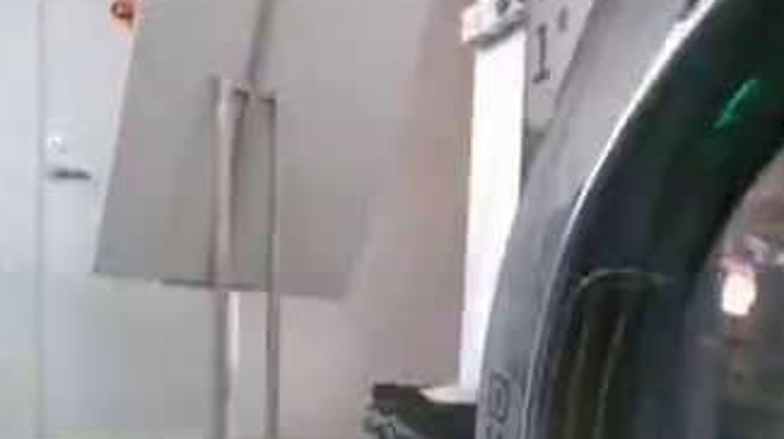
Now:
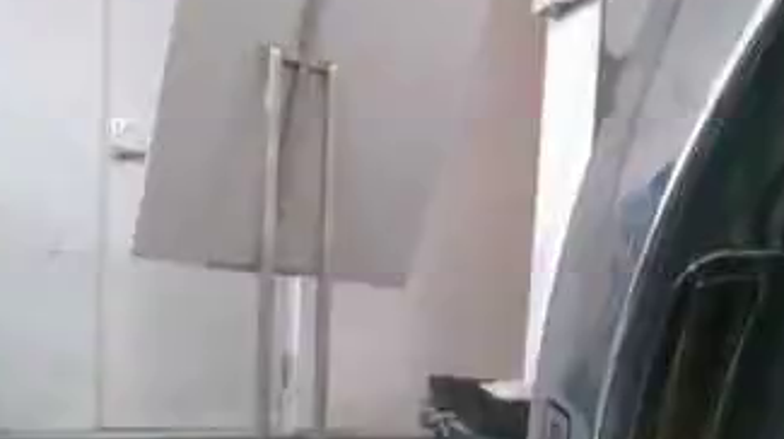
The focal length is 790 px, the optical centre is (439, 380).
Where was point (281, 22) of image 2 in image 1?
[231, 53]
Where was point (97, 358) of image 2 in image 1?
[37, 375]
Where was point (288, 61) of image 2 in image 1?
[238, 90]
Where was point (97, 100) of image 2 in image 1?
[33, 119]
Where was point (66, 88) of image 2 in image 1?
[1, 107]
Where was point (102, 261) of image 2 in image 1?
[41, 279]
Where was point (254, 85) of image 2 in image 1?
[206, 113]
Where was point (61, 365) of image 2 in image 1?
[0, 383]
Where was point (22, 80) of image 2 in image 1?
out of view
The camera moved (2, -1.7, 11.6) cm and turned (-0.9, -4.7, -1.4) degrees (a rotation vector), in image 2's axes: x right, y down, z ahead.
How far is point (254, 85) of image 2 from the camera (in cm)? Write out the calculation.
Match in image 1: (206, 113)
Lens distortion: small
With the camera's turn undone = (206, 113) rotated by (0.9, 4.7, 1.4) degrees = (280, 100)
Parallax in x = 280 − 254 = 26 px
Pixels from centre = 280 − 439 = -159 px
Depth = (focal length × move right − pixels from centre × move ahead) / parallax = (790 × 2 − (-159) × 11.6) / 26 = (1580 − (-1844.4)) / 26 = 3424.4 / 26 = 131.7 cm
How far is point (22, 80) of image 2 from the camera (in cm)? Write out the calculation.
Match in image 1: out of view, so can't triangulate
Depth by eye ≈ 285.8 cm
